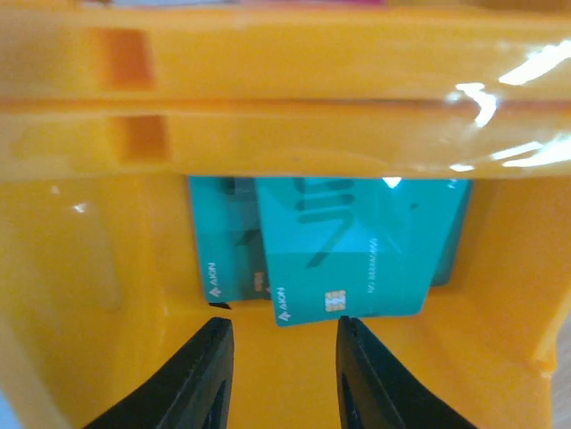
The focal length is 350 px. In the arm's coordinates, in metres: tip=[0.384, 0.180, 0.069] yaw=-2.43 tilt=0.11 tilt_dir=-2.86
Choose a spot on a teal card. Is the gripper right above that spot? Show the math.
Teal card: at (225, 201)
Spot straight below the gripper: (276, 255)
Error right in the picture ≈ -0.018 m
Error up in the picture ≈ 0.018 m
Picture right, in the arm's axes = (cos(yaw), sin(yaw)) = (cos(-2.43), sin(-2.43)) = (-0.757, -0.653)
Picture up, in the arm's axes = (-sin(yaw), cos(yaw)) = (0.653, -0.757)
Move = error right × picture right + error up × picture up = -0.018 × (-0.757, -0.653) + 0.018 × (0.653, -0.757) = (0.025, -0.002) m
Target = tip + move = (0.384, 0.180) + (0.025, -0.002) = (0.409, 0.178) m
Distance to move = √(0.025² + (-0.002)²) = 0.025 m
Lined up (within 0.02 m)? 0.025 ≥ 0.02, so no
